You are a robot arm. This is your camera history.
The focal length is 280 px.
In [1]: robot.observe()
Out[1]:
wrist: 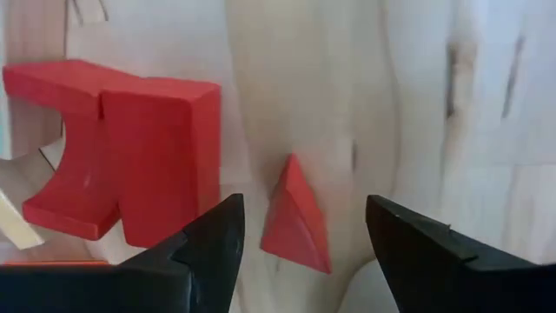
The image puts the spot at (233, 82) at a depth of 0.111 m.
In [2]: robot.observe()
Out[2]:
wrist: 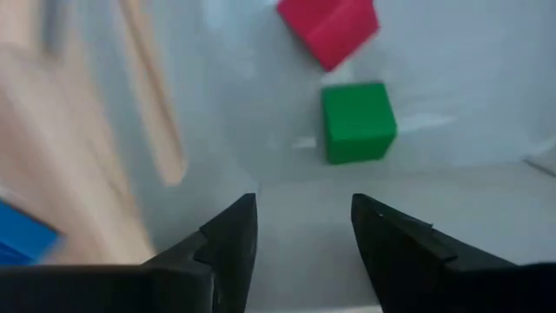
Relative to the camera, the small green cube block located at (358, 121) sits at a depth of 0.135 m.
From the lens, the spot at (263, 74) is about 0.142 m away.
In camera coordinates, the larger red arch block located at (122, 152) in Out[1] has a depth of 0.094 m.
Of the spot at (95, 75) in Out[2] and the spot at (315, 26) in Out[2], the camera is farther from the spot at (95, 75) in Out[2].
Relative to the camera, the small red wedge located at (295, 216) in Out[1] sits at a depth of 0.109 m.
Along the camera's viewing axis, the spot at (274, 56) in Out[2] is 0.139 m out.
